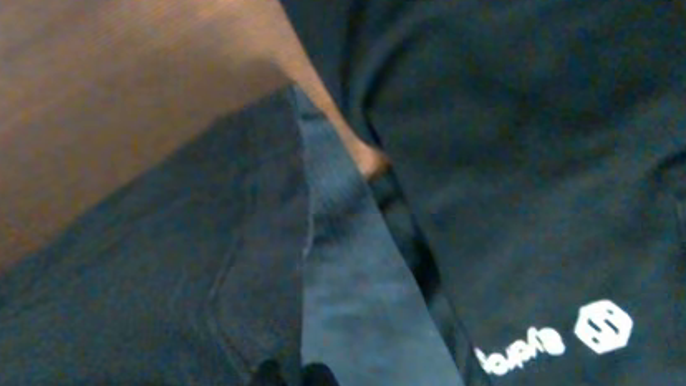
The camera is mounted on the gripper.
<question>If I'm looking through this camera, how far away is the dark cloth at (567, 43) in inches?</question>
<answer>approx. 9.4 inches</answer>
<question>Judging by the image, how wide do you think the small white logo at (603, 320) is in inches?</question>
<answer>approx. 1.1 inches</answer>
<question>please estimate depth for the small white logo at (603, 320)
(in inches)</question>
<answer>approx. 9.9 inches</answer>
